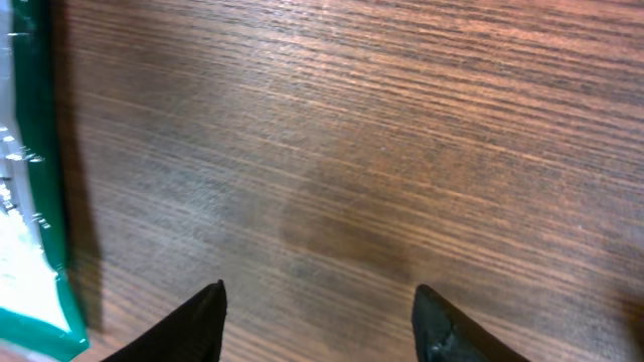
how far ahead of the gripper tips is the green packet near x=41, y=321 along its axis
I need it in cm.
4.3
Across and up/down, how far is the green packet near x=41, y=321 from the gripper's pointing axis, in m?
left 0.136; down 0.058
